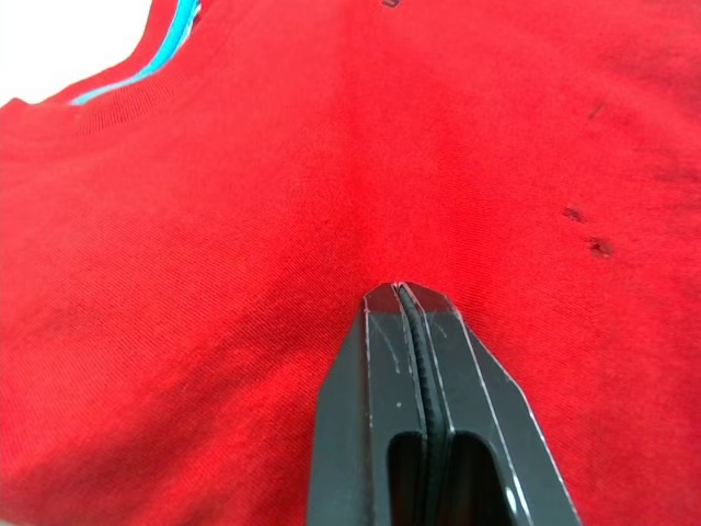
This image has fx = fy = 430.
Q: Depth-wise, which is further back, the spot at (405, 149) or the spot at (221, 403)?
A: the spot at (221, 403)
B: the spot at (405, 149)
A: B
Q: What's the distance between the spot at (221, 403) and the spot at (264, 151)?
A: 9.3 cm
B: 4.3 cm
C: 2.9 cm
D: 6.4 cm
A: D
Q: camera to the spot at (455, 147) distance pls
A: 5.8 cm
B: 11.2 cm
C: 21.8 cm
D: 3.0 cm
A: B
